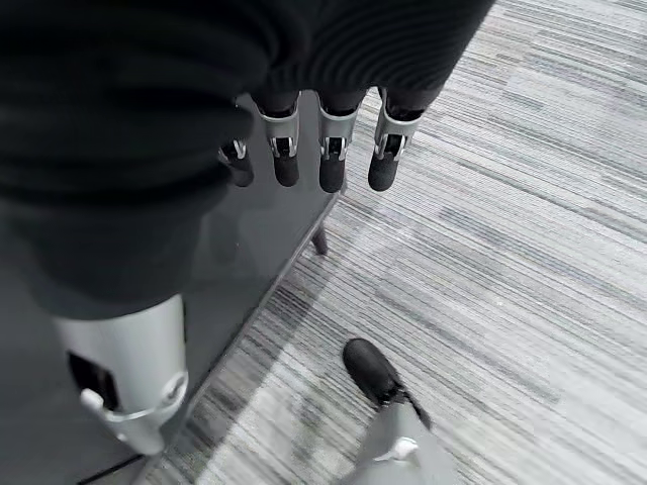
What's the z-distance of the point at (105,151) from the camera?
It's about 4.8cm away.
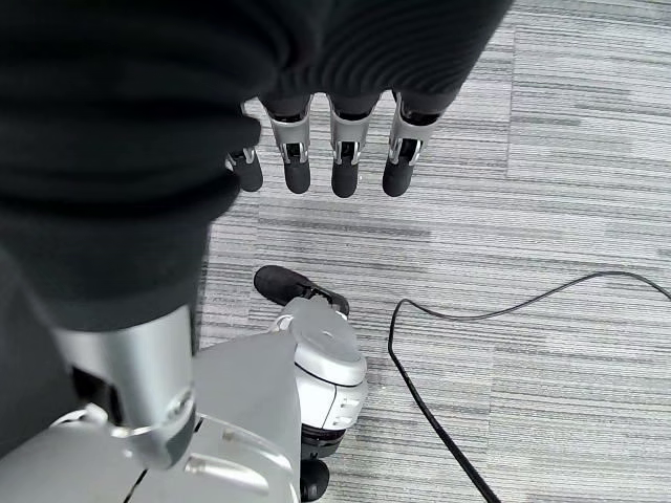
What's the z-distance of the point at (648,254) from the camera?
It's about 60.1cm away.
